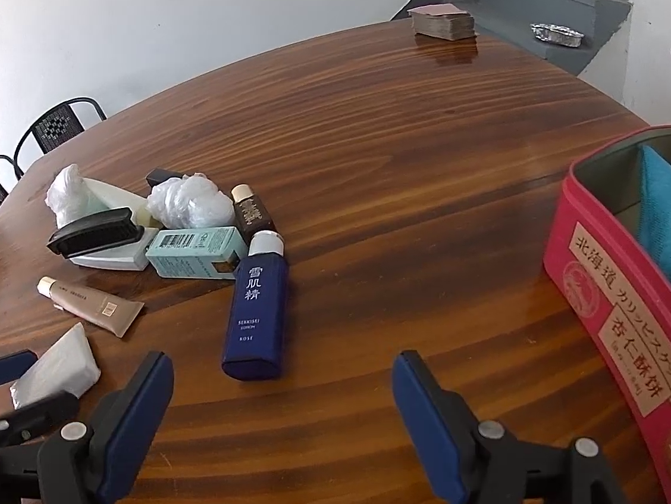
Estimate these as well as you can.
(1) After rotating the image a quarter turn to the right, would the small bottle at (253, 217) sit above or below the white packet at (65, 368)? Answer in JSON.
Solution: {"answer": "below"}
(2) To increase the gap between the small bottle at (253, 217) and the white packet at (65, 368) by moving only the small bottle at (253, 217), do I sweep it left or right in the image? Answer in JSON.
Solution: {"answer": "right"}
